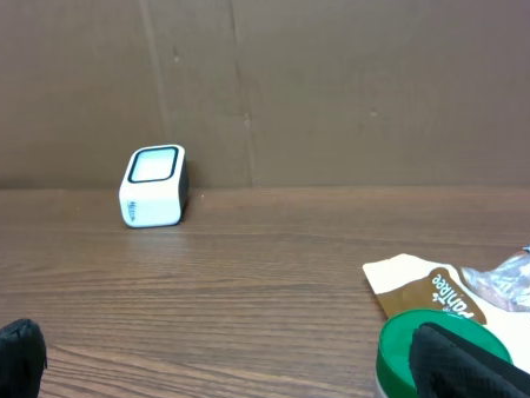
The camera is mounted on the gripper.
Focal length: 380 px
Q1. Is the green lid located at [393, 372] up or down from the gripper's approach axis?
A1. down

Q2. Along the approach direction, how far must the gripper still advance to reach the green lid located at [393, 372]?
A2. about 0.072 meters

